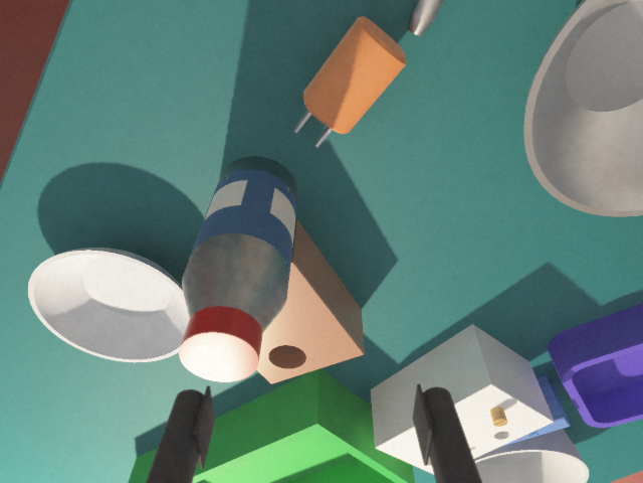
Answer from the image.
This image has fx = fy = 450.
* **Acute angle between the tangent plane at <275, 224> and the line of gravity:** 0 degrees
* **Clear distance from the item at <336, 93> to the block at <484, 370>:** 0.187 meters
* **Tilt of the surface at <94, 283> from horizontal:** 0 degrees
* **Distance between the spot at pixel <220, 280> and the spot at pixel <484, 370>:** 0.206 meters
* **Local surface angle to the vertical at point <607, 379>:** 90 degrees
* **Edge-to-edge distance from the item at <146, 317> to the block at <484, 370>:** 0.162 meters
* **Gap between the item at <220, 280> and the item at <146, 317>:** 0.044 meters
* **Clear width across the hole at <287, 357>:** 0.025 meters
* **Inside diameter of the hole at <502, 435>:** 0.012 meters
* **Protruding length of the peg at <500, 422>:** 0.009 meters
